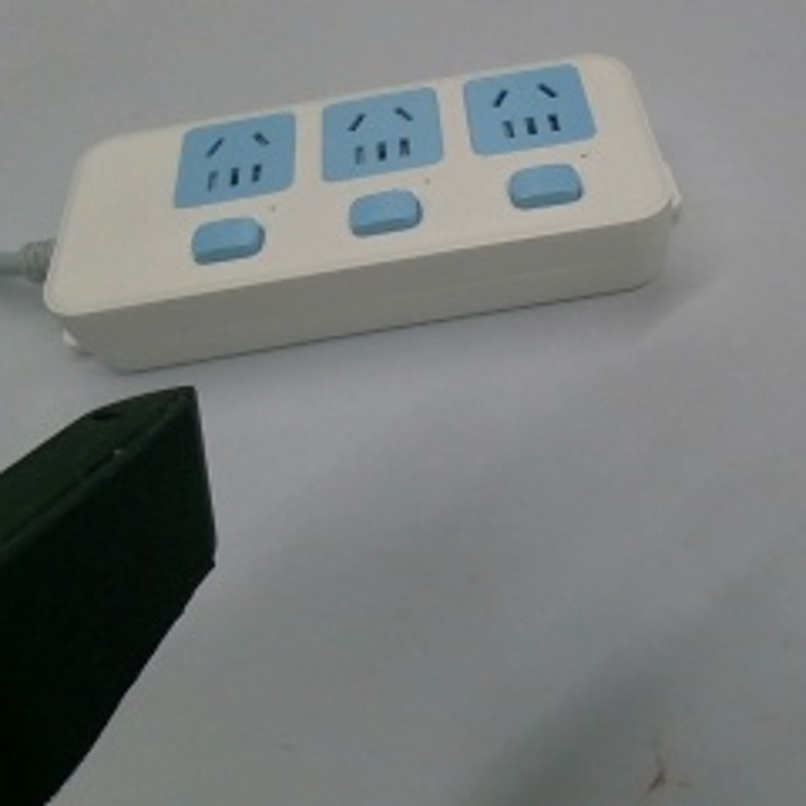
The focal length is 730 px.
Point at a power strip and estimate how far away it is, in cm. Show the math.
Pixel: (468, 193)
Endpoints: (53, 264), (662, 162)
Apparent size = sqrt((662 - 53)**2 + (264 - 162)**2) = 617 px
Physical size ~ 16.4 cm
Depth = focal length * physical size / apparent size = 730 * 16.4 / 617 = 19.4 cm
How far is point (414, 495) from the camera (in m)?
0.179
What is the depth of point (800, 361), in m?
0.188
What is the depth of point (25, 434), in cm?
20.0
